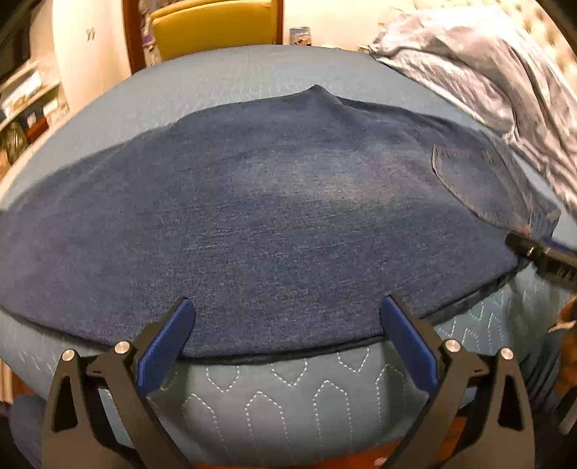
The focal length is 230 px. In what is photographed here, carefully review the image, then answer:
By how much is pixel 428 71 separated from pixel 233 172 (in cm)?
83.9

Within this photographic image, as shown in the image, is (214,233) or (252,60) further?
(252,60)

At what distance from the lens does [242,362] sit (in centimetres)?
9.5

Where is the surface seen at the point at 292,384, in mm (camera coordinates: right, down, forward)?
(2, 71, 91)

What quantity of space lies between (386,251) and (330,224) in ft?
0.127

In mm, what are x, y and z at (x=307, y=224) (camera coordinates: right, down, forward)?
(12, -6, 140)

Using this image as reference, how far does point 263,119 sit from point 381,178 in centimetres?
13.5

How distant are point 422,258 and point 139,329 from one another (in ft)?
0.569

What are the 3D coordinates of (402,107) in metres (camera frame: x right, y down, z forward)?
(0.227, -0.255, 0.360)

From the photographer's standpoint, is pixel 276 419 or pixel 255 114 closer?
pixel 276 419

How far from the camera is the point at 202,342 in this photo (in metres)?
0.095

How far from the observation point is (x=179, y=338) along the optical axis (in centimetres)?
8.4

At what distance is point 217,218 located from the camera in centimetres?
14.3

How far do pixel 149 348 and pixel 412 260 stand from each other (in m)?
0.144

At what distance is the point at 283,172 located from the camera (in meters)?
0.170

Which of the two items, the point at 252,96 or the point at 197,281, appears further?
the point at 252,96

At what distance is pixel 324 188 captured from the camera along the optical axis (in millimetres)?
160

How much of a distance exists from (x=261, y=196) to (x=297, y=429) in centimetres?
14.2

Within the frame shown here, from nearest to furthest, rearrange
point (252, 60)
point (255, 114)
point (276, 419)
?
point (276, 419) < point (255, 114) < point (252, 60)

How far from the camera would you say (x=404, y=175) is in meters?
0.173

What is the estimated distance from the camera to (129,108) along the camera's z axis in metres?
0.359

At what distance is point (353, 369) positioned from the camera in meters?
0.095

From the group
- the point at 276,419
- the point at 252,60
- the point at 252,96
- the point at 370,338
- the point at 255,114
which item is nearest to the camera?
the point at 276,419
